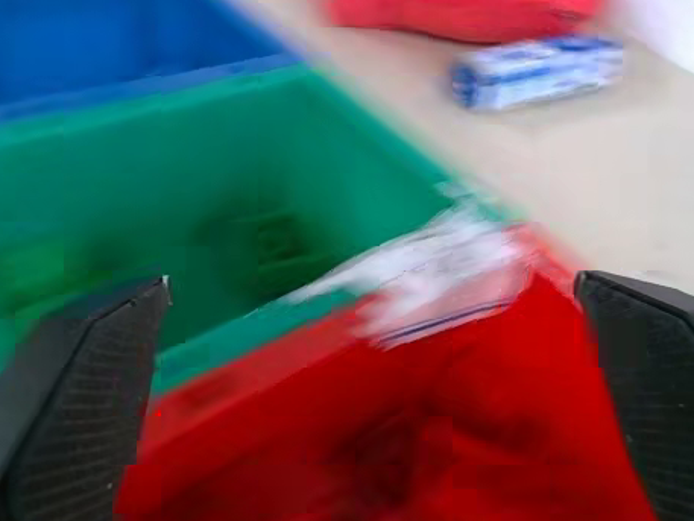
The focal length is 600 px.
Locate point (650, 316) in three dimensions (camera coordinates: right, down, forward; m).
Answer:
(0.041, 0.007, 0.080)

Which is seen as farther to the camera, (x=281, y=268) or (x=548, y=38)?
(x=548, y=38)

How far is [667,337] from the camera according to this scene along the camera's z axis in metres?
0.076

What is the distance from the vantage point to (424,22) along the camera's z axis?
460mm

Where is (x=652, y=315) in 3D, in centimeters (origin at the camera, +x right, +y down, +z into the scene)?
(4.0, 0.7, 8.0)

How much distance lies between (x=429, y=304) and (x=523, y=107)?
1.002ft

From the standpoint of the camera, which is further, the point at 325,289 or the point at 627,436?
the point at 325,289

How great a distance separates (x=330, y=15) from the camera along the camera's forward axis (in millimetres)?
473

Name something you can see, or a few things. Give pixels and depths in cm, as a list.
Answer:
- red bin (403, 491): 18.2 cm

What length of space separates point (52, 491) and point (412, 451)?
0.489ft

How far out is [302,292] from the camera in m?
0.170

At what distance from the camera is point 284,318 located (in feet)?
0.533

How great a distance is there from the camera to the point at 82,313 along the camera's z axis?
0.075m

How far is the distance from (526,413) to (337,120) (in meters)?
0.130

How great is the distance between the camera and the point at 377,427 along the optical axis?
200 mm

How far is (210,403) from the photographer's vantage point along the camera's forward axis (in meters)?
0.141

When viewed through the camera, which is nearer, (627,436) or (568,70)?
(627,436)

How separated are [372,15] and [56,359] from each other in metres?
0.441
